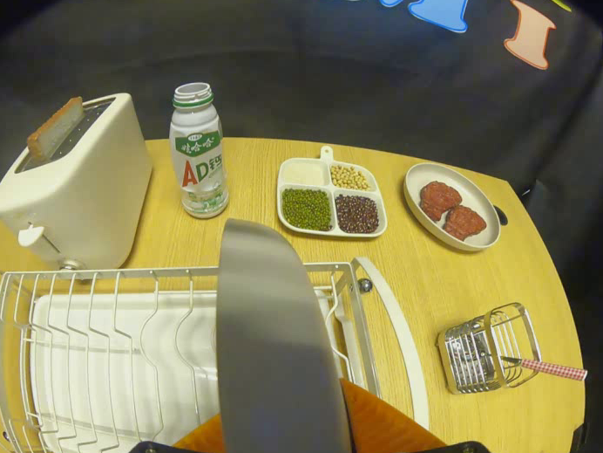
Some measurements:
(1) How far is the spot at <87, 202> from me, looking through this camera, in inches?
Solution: 8.0
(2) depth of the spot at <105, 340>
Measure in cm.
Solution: 22.2
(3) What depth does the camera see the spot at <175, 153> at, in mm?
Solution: 262
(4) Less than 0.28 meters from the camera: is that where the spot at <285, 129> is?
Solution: No.
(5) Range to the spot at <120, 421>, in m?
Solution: 0.166
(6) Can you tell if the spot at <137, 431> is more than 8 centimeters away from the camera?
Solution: Yes.
